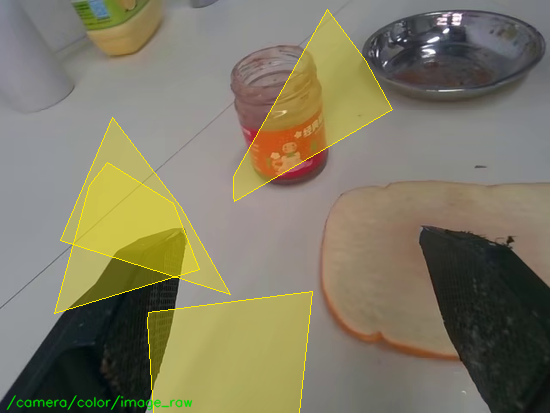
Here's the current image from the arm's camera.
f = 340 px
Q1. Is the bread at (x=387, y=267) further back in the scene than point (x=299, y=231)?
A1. no

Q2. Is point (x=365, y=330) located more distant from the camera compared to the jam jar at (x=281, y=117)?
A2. no

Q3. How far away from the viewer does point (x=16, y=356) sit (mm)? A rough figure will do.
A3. 197 millimeters

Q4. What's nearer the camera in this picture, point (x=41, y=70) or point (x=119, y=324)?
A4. point (x=119, y=324)

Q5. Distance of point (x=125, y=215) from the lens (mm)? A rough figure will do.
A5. 261 millimeters

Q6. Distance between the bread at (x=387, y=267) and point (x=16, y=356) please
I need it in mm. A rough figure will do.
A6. 217 millimeters

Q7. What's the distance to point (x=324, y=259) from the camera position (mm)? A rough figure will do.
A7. 188 millimeters

